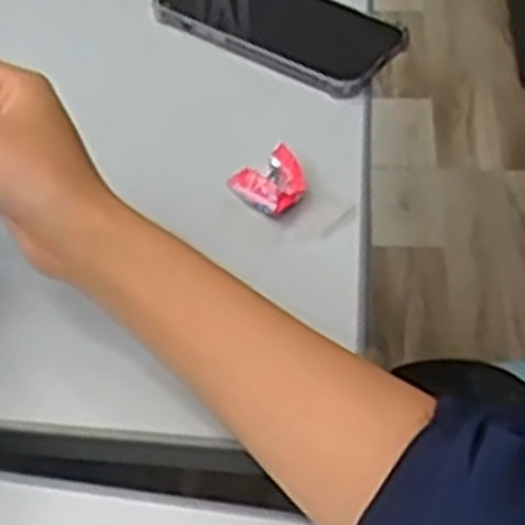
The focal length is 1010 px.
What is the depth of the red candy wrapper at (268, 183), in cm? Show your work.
Opposite edges: (235, 195), (295, 154)
True size ≈ 4.1 cm
Size in pixels = √((295 − 235)² + (195 − 154)²) = 73 px
Distance from the camera = focal length × true size ÷ size in pixels = 1010 × 4.1 ÷ 73 = 56.7 cm
